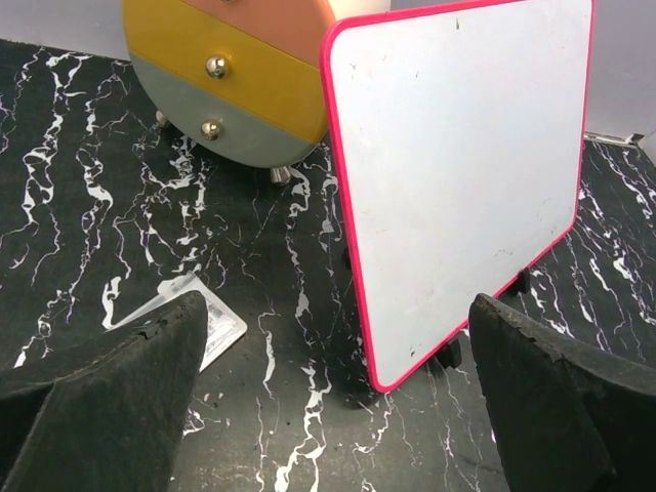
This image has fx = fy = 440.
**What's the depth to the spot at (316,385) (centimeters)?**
40.5 cm

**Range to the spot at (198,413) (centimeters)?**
36.6 cm

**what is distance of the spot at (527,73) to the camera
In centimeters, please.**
42.4 cm

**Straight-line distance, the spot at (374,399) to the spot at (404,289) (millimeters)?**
117 mm

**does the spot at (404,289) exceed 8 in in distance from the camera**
Yes

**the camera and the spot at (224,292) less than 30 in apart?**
Yes

